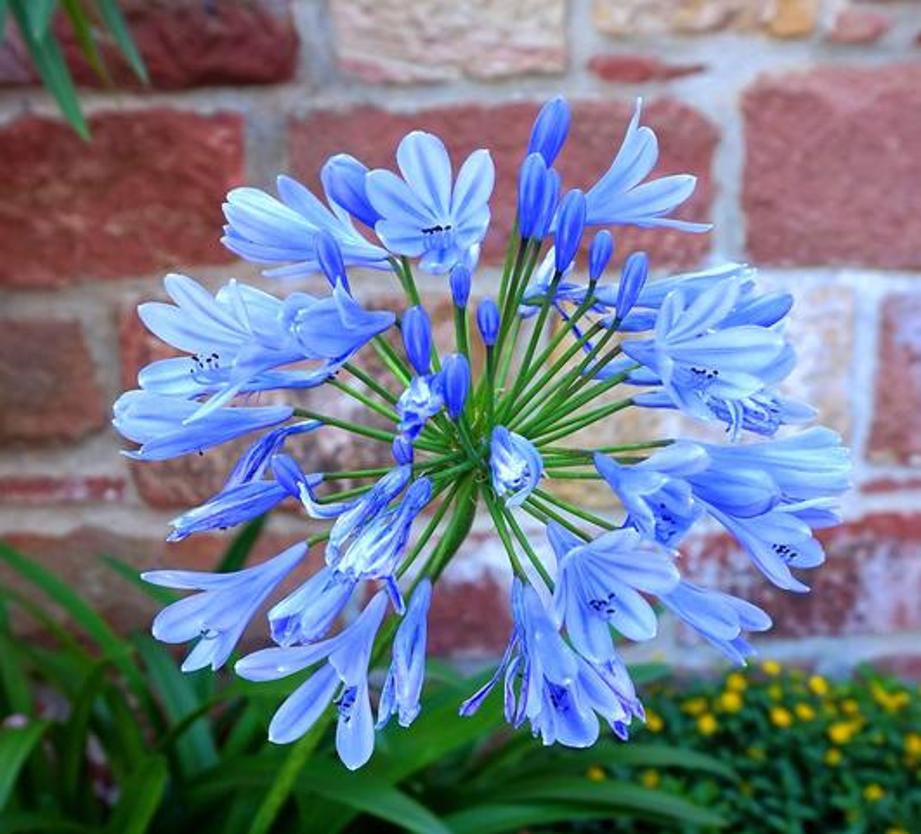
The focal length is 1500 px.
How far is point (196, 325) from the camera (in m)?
0.38
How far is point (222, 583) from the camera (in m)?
0.39
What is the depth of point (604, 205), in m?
0.40
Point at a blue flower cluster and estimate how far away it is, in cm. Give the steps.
Position in the image: (479, 432)
Opposite edges: (136, 443), (833, 432)
Apparent size = √((833 - 136)² + (443 - 432)²) = 697 px
Actual size ≈ 17.5 cm
Distance = focal length × actual size / apparent size = 1500 × 17.5 / 697 = 37.7 cm
